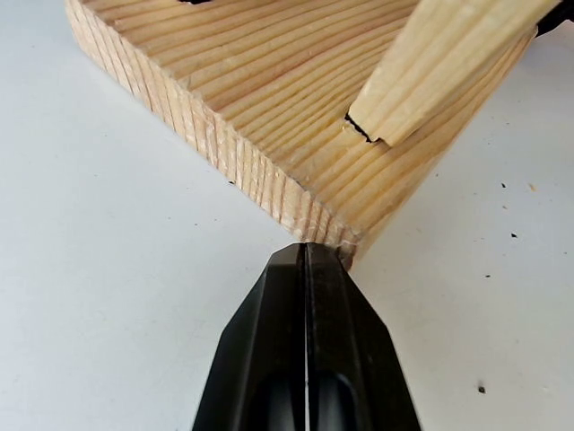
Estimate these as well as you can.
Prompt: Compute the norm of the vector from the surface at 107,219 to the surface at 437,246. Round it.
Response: It's about 5 inches.

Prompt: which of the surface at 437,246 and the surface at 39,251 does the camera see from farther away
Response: That's the surface at 437,246.

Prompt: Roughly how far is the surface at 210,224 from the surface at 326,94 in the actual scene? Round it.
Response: They're about 3 inches apart.

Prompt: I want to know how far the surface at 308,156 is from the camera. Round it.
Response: 4 inches or so.

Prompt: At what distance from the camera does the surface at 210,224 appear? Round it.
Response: The camera is 4 inches from the surface at 210,224.

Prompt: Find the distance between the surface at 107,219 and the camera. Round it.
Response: Depth: 4 inches.

